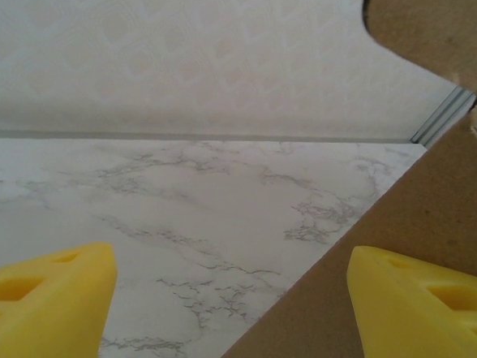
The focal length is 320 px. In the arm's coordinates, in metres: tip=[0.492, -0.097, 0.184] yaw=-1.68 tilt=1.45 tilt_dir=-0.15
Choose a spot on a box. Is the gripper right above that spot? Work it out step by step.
Box: at (426, 244)
Where the gripper would land: below the image
Error right in the image ≈ 0.042 m
Error up in the image ≈ -0.005 m (measured parallel to the ground, though from here the point appears above the landing spot)
Image right, in the arm's axes = (cos(yaw), sin(yaw)) = (cos(-1.68), sin(-1.68)) = (-0.109, -0.994)
Image up, in the arm's axes = (-sin(yaw), cos(yaw)) = (0.994, -0.109)
Move = error right · image right + error up · image up = 0.042 · (-0.109, -0.994) + (-0.005) · (0.994, -0.109) = (-0.010, -0.041) m
New position = tip + move = (0.492, -0.097) + (-0.010, -0.041) = (0.482, -0.138) m
Distance to move = √((-0.010)² + (-0.041)²) = 0.042 m
Lined up (within 0.02 m)? 0.042 ≥ 0.02, so no
